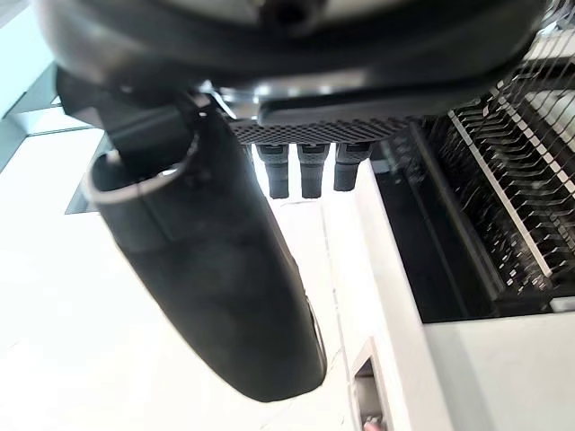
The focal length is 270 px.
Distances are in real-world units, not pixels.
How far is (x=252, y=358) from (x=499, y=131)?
25.28 inches

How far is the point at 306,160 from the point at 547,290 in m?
0.400

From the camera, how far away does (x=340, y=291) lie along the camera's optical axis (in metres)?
0.866

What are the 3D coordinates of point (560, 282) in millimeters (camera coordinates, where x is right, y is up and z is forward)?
(352, -84, 353)

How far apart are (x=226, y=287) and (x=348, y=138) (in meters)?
0.055

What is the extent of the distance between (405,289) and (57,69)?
0.352 m

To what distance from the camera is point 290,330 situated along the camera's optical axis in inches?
2.60

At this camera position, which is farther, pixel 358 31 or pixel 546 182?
pixel 546 182

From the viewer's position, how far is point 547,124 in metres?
0.500

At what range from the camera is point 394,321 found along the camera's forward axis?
0.314m

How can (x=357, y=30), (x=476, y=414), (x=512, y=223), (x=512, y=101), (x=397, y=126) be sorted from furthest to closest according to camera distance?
(x=512, y=101)
(x=512, y=223)
(x=476, y=414)
(x=397, y=126)
(x=357, y=30)

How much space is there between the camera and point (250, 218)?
0.054 meters

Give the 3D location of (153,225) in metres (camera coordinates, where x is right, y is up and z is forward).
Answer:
(-0.025, -0.001, 0.049)

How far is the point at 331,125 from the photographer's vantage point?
7.1 cm

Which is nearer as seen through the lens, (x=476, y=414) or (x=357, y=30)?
(x=357, y=30)

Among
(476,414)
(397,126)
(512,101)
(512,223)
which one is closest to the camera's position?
(397,126)

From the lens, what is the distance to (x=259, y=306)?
2.37 inches

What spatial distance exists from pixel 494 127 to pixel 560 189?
169 millimetres

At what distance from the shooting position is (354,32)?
0.039 metres

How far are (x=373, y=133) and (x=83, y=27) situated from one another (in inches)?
2.57

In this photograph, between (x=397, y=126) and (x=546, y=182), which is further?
(x=546, y=182)

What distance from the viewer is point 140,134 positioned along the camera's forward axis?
50mm

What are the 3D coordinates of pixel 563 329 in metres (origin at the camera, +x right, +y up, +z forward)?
(0.321, -0.131, 0.316)
